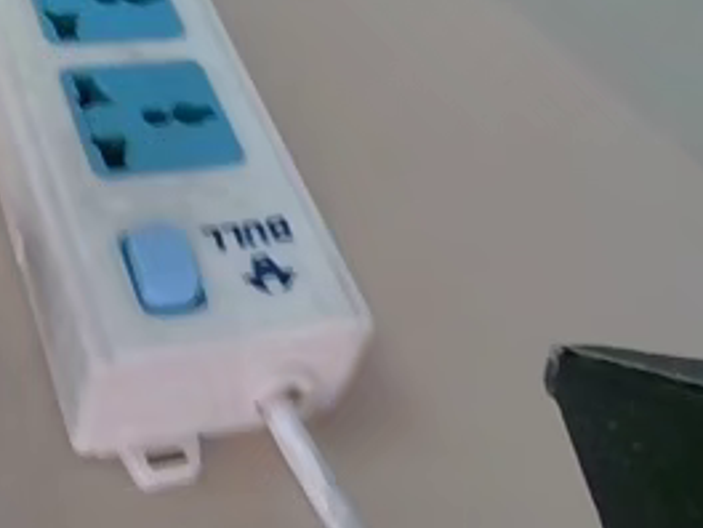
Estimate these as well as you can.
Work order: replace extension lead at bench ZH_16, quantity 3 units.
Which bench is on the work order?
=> The work order is for bench ZH_16.
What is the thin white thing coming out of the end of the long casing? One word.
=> Cord
Find the distance between the strip at pixel x=131, y=174 and the camera. I need it in mm. Digits only.
=> 208
How far back from the lens is point x=185, y=214? I need it in mm. Digits only.
=> 206
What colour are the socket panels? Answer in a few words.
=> Teal blue
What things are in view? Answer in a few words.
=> Power strip with cord, dark gripper tip
